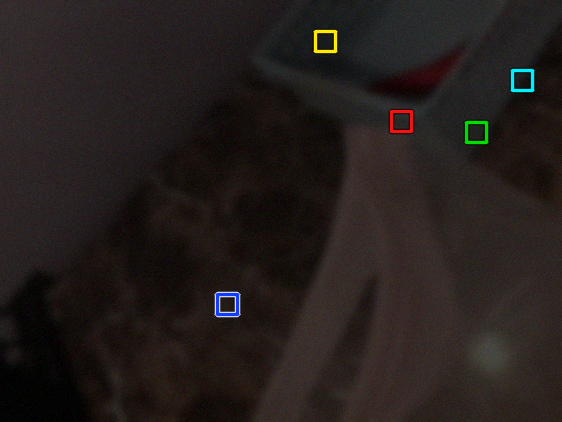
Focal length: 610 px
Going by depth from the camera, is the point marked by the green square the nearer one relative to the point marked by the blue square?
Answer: Yes
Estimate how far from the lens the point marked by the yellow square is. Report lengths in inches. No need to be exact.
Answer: Estimated at 22 inches.
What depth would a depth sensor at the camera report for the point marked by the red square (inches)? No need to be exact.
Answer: The depth is 16 inches.
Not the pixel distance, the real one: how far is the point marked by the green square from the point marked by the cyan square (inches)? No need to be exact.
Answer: 3 inches
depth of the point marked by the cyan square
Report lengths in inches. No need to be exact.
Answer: Estimated at 18 inches.
